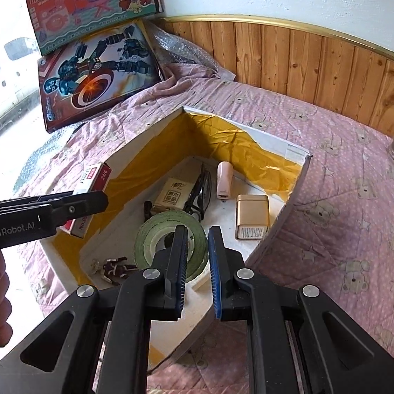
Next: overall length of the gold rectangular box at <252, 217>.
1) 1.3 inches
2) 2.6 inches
2
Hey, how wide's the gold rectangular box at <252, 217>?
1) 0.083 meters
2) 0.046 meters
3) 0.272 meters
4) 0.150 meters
2
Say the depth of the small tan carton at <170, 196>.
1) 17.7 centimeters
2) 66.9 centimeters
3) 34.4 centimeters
3
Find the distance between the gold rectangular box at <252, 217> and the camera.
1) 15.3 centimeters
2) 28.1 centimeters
2
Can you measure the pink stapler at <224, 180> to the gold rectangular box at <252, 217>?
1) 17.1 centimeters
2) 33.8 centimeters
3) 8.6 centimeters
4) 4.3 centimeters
3
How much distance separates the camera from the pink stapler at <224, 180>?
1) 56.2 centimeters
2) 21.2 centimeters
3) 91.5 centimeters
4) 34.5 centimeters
4
